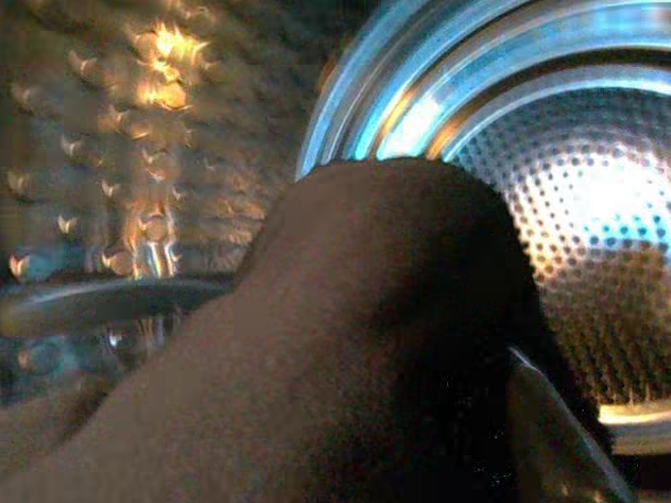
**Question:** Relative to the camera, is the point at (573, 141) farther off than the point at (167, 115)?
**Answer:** yes

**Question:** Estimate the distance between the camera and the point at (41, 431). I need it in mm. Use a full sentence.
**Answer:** The range from the camera to the point at (41, 431) is 77 mm.

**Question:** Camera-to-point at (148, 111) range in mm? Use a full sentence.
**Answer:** The range from the camera to the point at (148, 111) is 347 mm.

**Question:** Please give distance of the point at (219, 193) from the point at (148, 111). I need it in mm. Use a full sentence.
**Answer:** A straight line from the point at (219, 193) to the point at (148, 111) would be 96 mm long.

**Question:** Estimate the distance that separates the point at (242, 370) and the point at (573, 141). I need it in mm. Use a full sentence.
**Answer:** The distance of the point at (242, 370) from the point at (573, 141) is about 447 mm.

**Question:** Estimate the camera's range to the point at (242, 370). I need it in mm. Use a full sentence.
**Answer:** In camera coordinates, the point at (242, 370) has a depth of 63 mm.

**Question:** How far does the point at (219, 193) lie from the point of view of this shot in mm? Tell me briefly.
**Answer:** The point at (219, 193) is at a depth of 412 mm.

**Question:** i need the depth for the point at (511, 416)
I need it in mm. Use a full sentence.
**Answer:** The z-distance from the camera to the point at (511, 416) is 74 mm.

